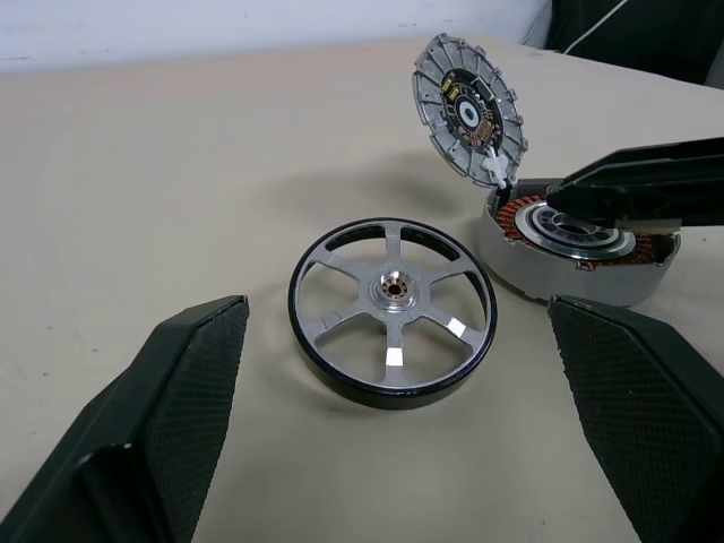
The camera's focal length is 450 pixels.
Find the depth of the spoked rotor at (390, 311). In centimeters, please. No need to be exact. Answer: It's roughly 17 cm from the lens.
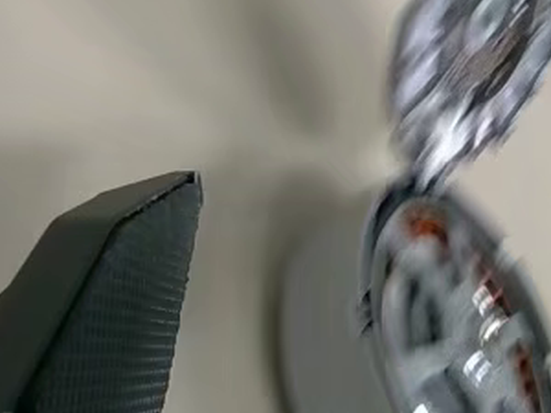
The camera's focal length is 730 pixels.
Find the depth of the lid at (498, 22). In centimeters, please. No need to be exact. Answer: It's roughly 19 cm from the lens.
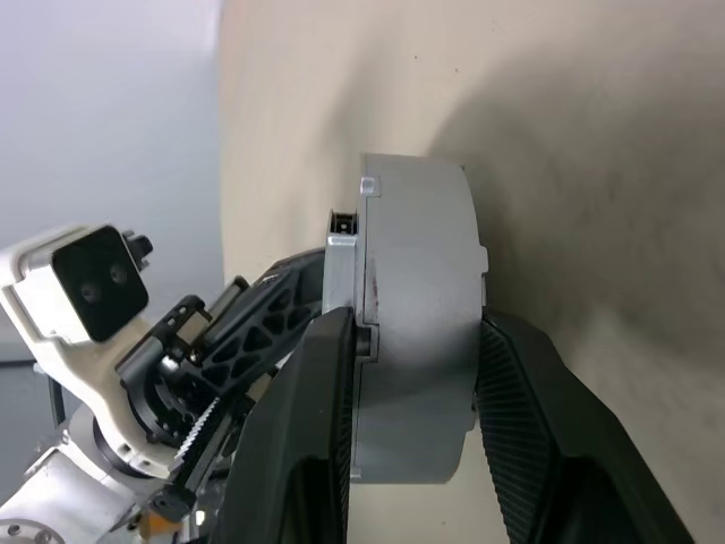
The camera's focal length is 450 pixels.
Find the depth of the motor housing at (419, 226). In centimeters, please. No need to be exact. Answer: It's roughly 10 cm from the lens.
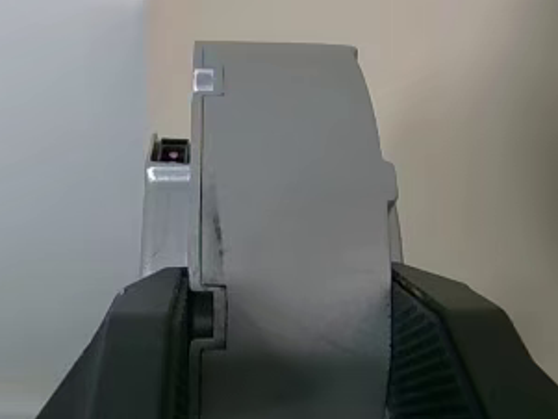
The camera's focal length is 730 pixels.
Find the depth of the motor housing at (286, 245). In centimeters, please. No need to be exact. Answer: It's roughly 9 cm from the lens.
